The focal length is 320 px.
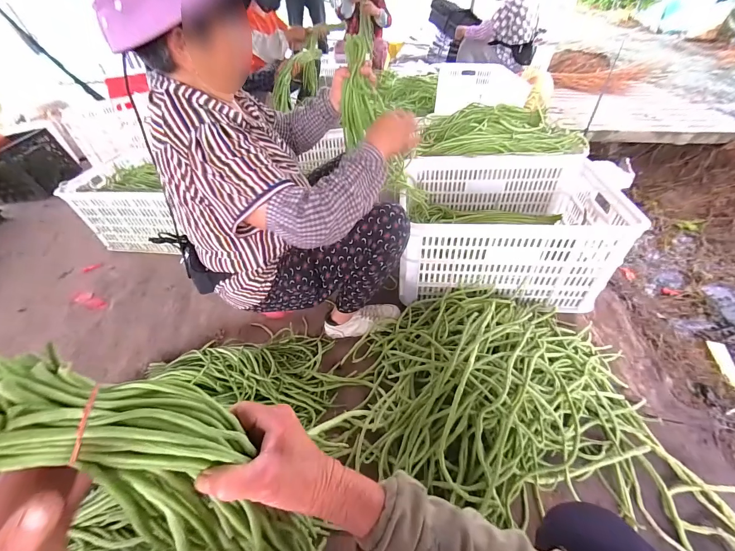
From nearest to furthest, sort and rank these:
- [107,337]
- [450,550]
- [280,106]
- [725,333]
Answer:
[450,550], [107,337], [280,106], [725,333]

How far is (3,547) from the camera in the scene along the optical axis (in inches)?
6.50

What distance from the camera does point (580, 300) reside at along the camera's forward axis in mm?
1005

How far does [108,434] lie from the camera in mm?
217

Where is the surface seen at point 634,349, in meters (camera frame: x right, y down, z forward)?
(0.833, 0.232, 0.991)

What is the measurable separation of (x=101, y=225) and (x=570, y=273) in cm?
178.9

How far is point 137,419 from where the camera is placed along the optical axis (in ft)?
0.74

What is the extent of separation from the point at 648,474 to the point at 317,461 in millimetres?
851

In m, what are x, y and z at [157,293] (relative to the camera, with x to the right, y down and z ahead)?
(-0.802, 0.067, 1.211)

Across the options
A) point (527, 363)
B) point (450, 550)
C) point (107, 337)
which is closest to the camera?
point (450, 550)

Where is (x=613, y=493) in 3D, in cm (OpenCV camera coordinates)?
(52.6, 46.6, 67.9)

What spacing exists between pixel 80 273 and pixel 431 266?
1483 mm

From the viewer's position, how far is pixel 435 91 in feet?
8.01

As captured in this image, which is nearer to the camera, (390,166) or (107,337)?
(390,166)

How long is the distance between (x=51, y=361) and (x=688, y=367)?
1.57m

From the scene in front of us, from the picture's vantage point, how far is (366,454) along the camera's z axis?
726 mm

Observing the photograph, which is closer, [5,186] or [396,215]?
[396,215]

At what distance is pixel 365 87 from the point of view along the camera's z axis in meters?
0.79

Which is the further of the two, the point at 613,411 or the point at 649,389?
the point at 649,389

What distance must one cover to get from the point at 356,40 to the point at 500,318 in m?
0.79

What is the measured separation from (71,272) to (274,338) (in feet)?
3.62

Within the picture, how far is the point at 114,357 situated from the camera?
1030 millimetres

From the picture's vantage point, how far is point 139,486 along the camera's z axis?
24.5cm
